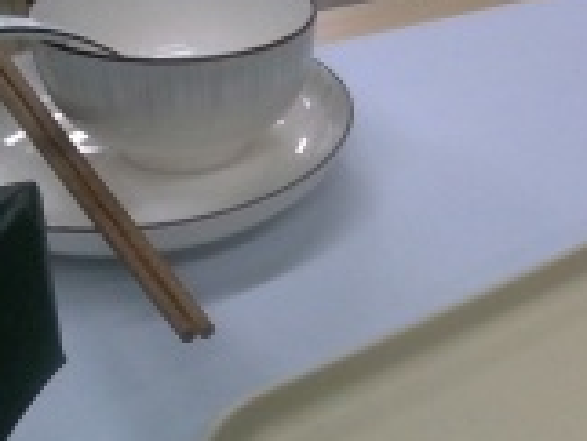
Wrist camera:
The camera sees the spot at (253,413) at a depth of 22.3 cm.
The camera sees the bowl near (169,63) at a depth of 27.6 cm.
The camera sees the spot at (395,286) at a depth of 28.5 cm.
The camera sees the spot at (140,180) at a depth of 33.0 cm.
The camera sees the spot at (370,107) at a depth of 39.9 cm.
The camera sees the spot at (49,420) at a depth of 23.9 cm.
